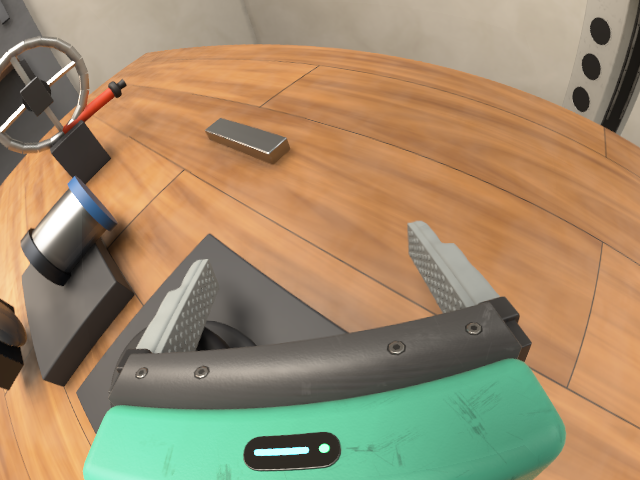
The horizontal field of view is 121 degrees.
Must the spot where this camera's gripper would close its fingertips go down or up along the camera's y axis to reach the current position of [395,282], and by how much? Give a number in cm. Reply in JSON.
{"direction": "down", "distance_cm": 2.2}

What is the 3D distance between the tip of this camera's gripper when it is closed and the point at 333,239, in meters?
0.086

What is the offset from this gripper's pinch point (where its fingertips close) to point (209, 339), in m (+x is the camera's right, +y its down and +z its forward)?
(-0.048, 0.040, -0.027)

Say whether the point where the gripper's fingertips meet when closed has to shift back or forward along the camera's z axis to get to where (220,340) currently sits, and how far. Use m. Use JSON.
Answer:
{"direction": "back", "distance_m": 0.024}

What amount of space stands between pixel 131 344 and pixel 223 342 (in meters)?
0.059

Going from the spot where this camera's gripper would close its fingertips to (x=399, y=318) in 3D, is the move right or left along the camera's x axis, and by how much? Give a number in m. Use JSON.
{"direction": "right", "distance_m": 0.061}

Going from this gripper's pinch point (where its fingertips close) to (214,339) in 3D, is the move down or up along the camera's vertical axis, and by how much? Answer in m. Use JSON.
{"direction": "down", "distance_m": 0.040}

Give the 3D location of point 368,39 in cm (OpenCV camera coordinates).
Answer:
(36.2, -149.6, 190.2)

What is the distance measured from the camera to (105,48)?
5.078 feet

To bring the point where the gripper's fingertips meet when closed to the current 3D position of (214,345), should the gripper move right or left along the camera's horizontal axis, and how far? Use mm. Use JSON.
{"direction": "left", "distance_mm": 45}

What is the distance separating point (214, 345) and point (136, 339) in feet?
0.177

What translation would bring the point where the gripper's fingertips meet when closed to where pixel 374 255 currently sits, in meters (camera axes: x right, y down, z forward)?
(0.048, 0.003, 0.068)

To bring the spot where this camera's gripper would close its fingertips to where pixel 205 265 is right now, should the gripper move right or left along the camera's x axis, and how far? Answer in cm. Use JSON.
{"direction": "left", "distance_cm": 5.6}

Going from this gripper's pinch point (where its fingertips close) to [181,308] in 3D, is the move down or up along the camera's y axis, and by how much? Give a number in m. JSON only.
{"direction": "down", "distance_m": 0.021}

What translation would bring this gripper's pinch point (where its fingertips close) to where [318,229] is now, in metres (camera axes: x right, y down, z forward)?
(0.005, -0.018, 0.092)

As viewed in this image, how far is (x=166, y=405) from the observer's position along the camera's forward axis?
0.203 feet

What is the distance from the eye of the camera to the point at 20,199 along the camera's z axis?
1.645 ft

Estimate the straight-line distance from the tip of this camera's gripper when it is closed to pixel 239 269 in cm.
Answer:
6.1

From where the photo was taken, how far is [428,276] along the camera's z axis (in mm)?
131
